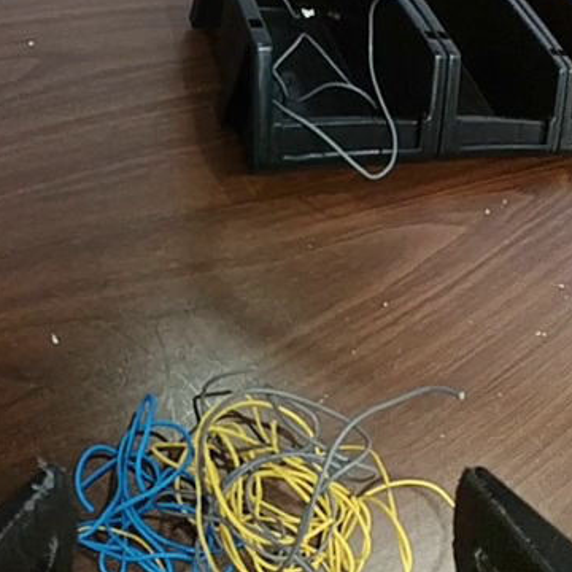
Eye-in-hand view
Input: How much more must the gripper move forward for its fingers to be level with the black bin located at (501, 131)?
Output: About 26.5 centimeters
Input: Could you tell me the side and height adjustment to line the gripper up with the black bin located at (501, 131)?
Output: 15.8 centimeters to the right; 0.7 centimeters up
